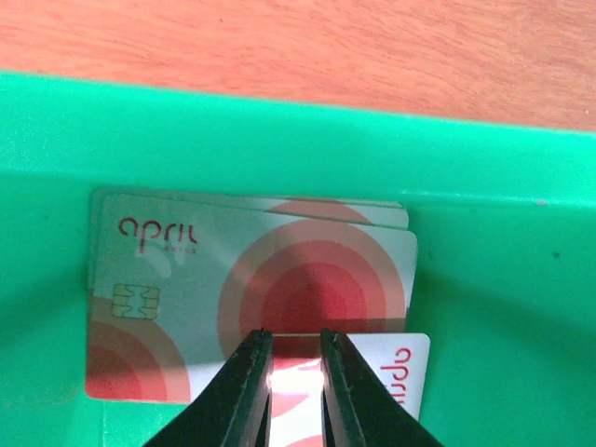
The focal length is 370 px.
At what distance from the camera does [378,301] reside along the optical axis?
104 mm

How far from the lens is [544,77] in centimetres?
13.3

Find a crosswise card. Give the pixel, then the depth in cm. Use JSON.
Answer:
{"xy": [400, 372], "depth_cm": 10.7}

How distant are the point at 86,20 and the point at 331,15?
7.5 cm

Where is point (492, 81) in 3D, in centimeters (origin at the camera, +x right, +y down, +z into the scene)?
(7.1, -5.0, 12.9)

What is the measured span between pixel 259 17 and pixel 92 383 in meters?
0.116

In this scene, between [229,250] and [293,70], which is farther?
[293,70]

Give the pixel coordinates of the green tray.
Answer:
[279,140]

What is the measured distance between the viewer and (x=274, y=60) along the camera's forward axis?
11.6cm

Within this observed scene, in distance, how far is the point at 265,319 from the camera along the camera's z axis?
99mm

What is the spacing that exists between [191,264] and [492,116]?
0.378ft

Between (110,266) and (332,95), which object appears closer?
(110,266)

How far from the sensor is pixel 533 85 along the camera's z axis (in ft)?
0.434

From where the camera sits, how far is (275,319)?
10.0 cm

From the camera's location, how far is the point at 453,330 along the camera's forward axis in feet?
0.345

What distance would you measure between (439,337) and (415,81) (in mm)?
84

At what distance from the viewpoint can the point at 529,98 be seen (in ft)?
0.434

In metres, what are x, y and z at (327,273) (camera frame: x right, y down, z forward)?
(0.009, 0.015, 0.101)
